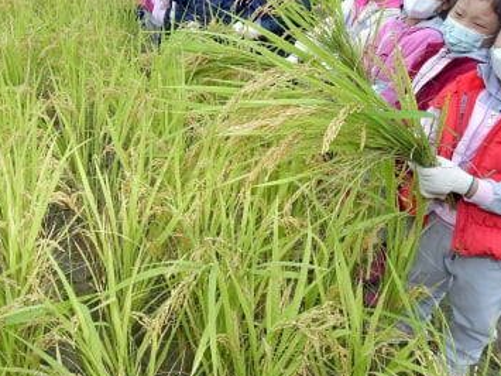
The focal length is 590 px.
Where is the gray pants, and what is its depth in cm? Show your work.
Location: (463, 293)
Opposite edges: (435, 215), (479, 359)
Size in pixels = sqrt((479 - 435)**2 + (359 - 215)**2) = 151 px
True size ~ 37.7 cm
Distance = focal length * true size / size in pixels = 590 * 37.7 / 151 = 147.3 cm
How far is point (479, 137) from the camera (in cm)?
144.2
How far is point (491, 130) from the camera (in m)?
1.398
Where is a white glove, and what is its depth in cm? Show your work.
Location: (443, 180)
Opposite edges: (418, 178), (476, 180)
Size in pixels = sqrt((476 - 418)**2 + (180 - 178)**2) = 58 px
True size ~ 12.5 cm
Distance = focal length * true size / size in pixels = 590 * 12.5 / 58 = 127.2 cm
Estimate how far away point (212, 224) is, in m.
1.503
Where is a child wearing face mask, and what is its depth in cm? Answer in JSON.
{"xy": [500, 173], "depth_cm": 138.9}
